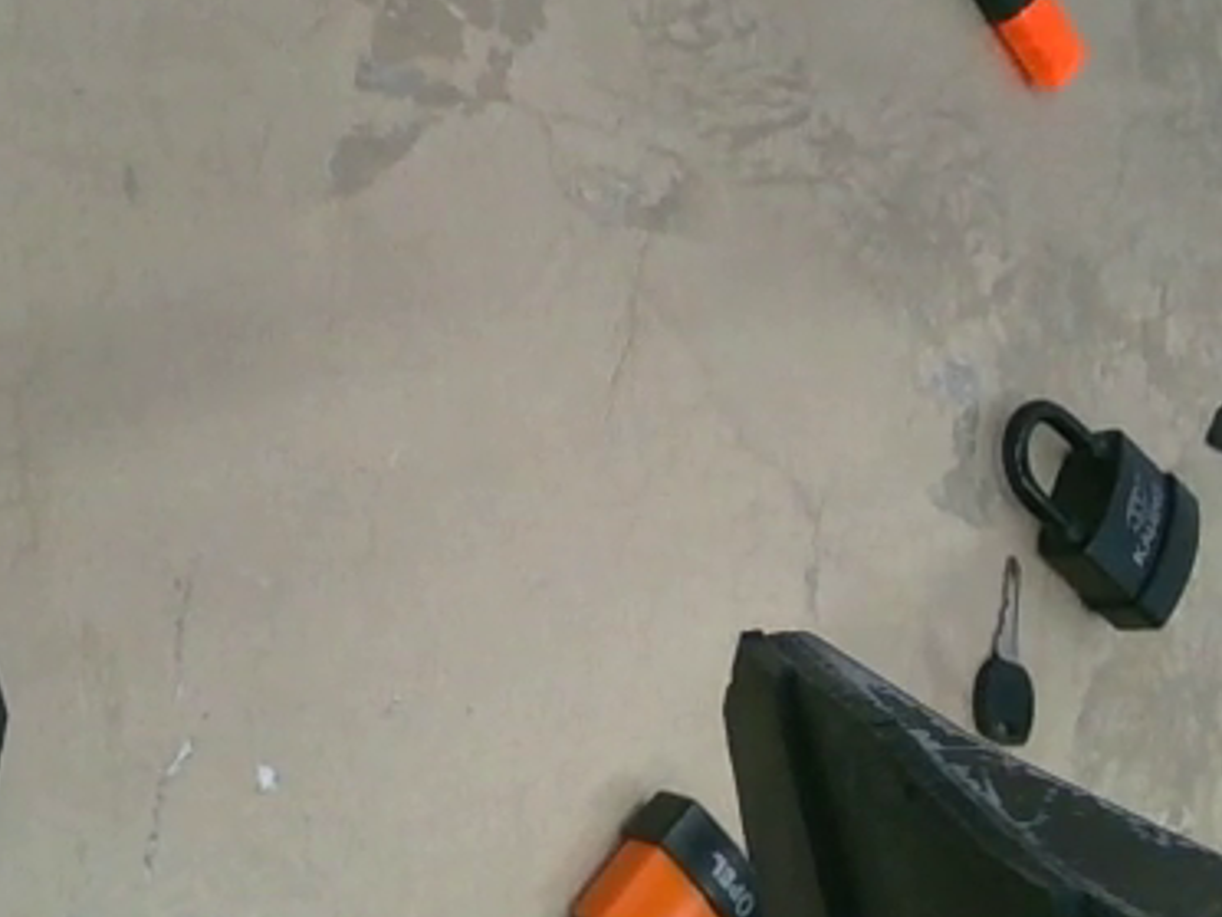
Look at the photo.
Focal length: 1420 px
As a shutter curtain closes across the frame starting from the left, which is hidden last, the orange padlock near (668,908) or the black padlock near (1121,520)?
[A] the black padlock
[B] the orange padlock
A
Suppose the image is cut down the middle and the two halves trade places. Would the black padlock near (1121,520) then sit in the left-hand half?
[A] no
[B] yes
B
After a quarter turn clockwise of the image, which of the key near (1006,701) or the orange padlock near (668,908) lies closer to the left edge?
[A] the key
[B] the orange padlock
B
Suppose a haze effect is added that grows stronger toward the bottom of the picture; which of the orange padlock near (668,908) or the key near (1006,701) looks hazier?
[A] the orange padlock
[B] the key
A
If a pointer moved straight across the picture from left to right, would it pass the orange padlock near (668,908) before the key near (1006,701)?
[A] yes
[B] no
A
